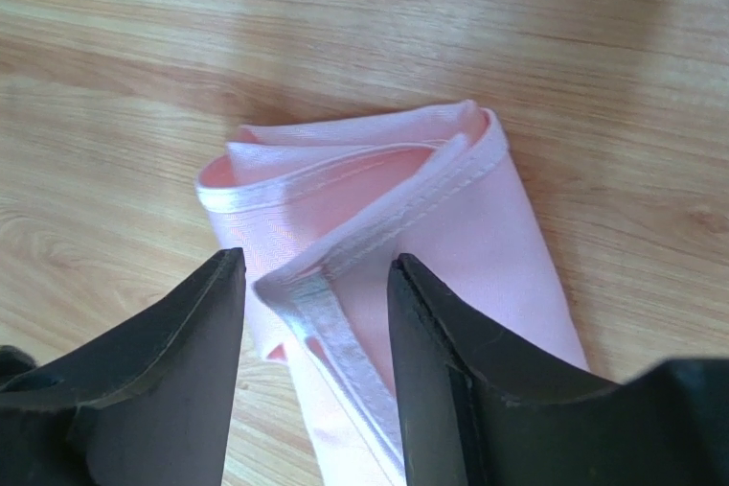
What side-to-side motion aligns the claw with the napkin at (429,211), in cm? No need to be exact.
right 3 centimeters
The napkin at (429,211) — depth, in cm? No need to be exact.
approx. 15 centimeters
